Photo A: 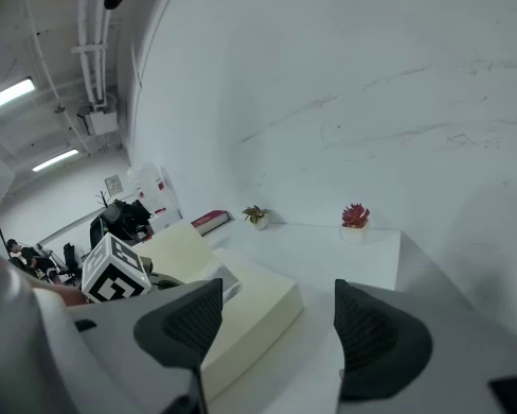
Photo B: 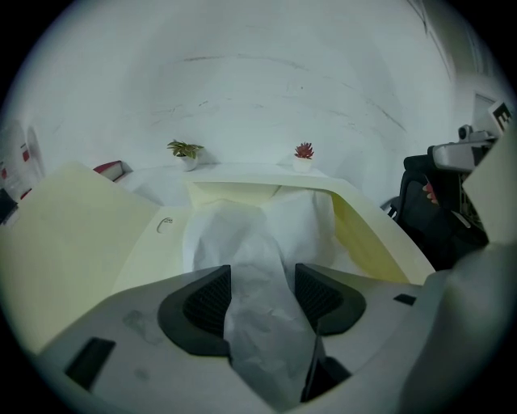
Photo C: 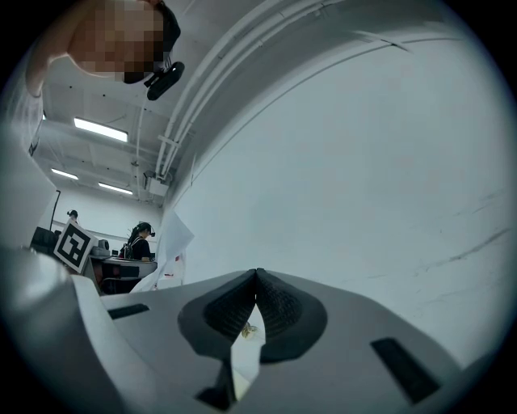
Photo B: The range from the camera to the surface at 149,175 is 274mm.
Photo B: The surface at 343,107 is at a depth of 296mm.
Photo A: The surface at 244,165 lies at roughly 554mm from the camera.
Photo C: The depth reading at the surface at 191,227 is 1206mm.
